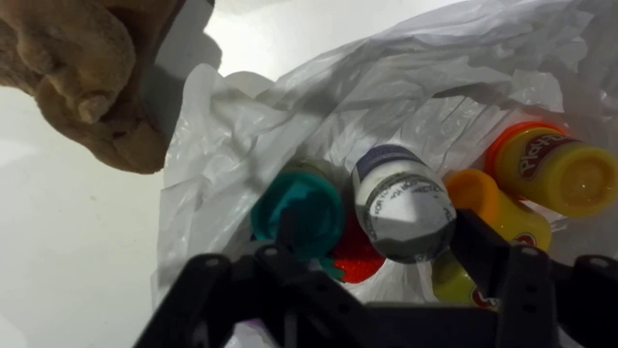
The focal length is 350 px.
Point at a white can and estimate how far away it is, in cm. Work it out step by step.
Pixel: (411, 213)
Edge pixels: (363, 230), (438, 178)
Size in pixels = √((438 − 363)² + (230 − 178)²) = 91 px
Physical size ≈ 4.0 cm
Depth = focal length × physical size ÷ size in pixels = 350 × 4.0 ÷ 91 = 15.4 cm
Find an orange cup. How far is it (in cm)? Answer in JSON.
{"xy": [475, 190], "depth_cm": 20.7}
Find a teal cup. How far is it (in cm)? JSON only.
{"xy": [309, 208], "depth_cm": 19.0}
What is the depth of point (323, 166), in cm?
22.2
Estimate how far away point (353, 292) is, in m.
0.254
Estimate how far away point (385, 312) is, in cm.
9.3
